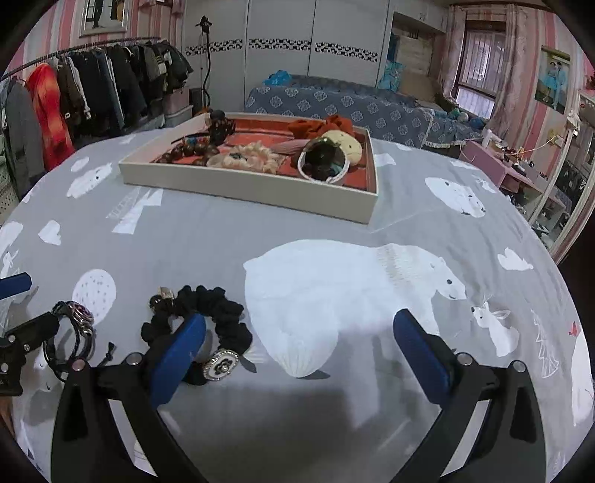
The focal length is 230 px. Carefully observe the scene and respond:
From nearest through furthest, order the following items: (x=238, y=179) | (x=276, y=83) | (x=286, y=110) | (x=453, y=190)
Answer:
(x=238, y=179)
(x=453, y=190)
(x=286, y=110)
(x=276, y=83)

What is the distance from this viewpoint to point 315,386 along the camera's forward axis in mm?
110

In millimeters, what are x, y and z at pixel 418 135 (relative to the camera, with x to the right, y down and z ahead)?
(884, -793, 1372)

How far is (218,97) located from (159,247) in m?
3.617

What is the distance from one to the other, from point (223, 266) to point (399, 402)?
0.155 m

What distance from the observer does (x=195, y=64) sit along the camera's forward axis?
234.1 cm

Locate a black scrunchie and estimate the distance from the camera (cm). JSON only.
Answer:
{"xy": [223, 308], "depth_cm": 12.5}

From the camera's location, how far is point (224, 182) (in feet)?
0.713

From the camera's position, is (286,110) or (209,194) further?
(286,110)

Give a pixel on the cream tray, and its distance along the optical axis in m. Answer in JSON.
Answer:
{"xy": [245, 186], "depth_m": 0.215}

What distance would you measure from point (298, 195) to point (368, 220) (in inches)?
2.78

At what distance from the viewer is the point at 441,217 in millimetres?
230

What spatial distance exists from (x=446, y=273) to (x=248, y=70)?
358.1 centimetres

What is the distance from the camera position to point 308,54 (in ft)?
7.892

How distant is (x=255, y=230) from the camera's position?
0.200m

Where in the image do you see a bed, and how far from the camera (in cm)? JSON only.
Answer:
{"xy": [335, 104], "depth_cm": 127.3}

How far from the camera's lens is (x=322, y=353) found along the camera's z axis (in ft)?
0.411

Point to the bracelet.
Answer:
(80, 320)

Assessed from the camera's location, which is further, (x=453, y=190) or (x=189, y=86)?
(x=189, y=86)

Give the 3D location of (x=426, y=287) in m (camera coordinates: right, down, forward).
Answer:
(0.102, 0.034, 0.160)

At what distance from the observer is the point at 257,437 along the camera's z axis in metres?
0.086
